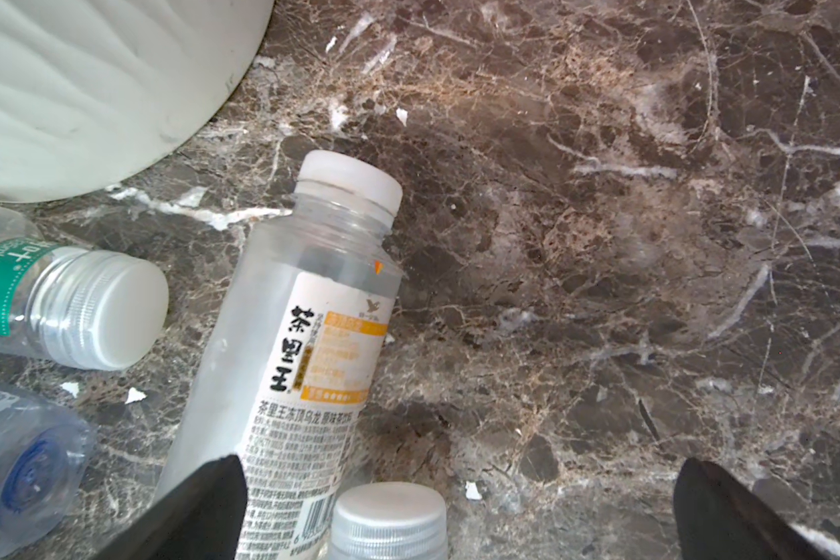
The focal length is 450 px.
Prompt: Could you tell me how far to the left or right the white-yellow-label bottle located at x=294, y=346 is from the fingers in centimeters? Answer in a sentence.
Response: For the fingers to line up with the white-yellow-label bottle, the hand should shift 4.9 cm left.

Prompt: What's the remaining forward stroke to the white-yellow-label bottle in centimeters? Answer in a sentence.
Response: To be level with the white-yellow-label bottle, the gripper must still advance 4.9 cm.

